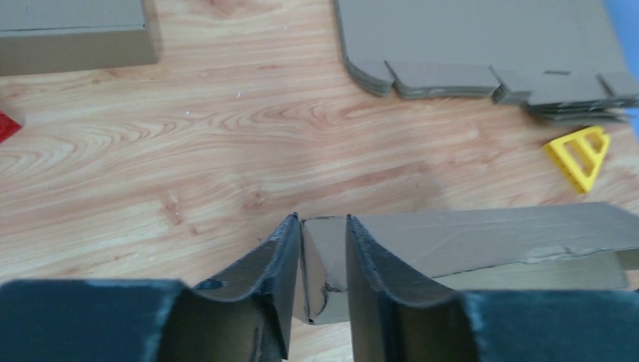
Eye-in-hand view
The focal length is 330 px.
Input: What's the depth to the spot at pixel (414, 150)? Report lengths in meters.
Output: 0.450 m
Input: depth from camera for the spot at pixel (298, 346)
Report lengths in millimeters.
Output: 344 mm
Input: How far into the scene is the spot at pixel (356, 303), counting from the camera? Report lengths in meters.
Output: 0.097 m
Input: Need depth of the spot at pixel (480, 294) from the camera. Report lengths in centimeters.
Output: 3.4 cm
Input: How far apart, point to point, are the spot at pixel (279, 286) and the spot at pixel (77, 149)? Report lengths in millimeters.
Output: 363 mm
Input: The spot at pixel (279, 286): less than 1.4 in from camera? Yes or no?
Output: no
